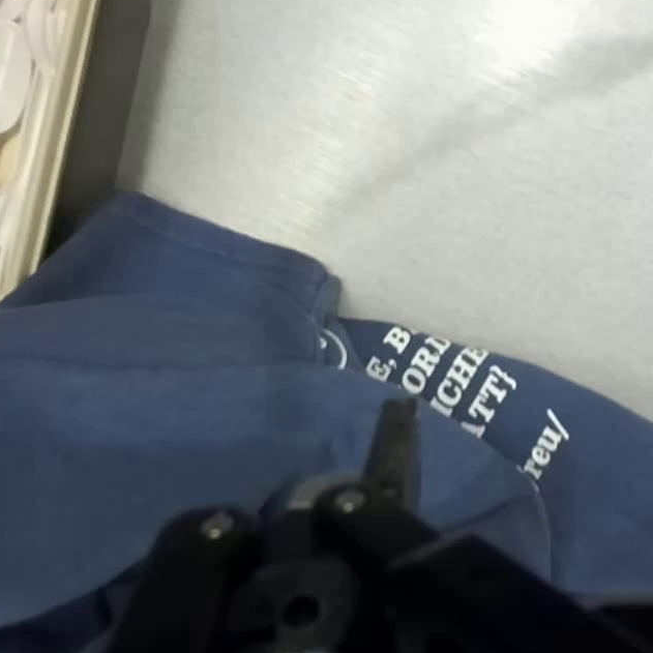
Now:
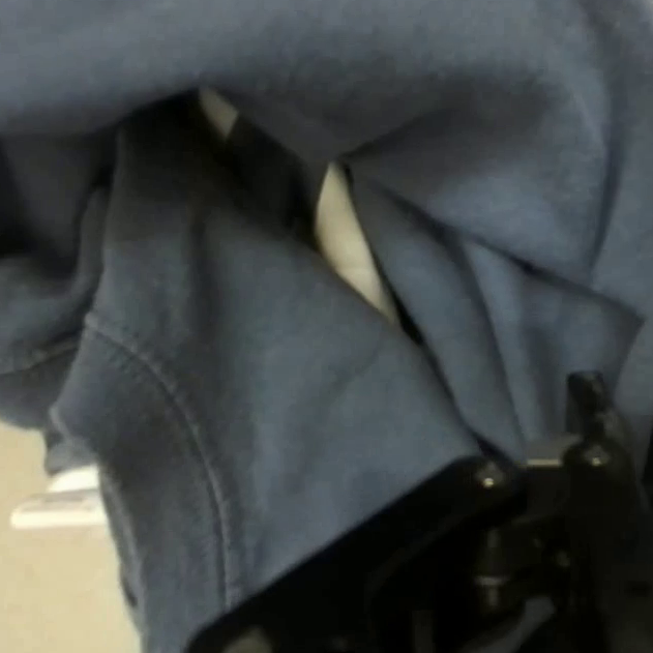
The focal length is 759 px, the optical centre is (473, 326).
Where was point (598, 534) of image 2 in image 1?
on the gripper
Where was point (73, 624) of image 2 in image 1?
out of view
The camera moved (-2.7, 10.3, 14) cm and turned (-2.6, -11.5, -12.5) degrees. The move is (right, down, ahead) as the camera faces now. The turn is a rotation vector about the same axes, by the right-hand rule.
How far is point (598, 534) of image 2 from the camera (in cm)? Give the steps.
Match in image 1: it moves with the camera, so can't triangulate
Estimated depth ≈ 9.9 cm
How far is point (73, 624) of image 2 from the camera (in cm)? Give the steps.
Match in image 1: out of view, so can't triangulate
Estimated depth ≈ 24.4 cm
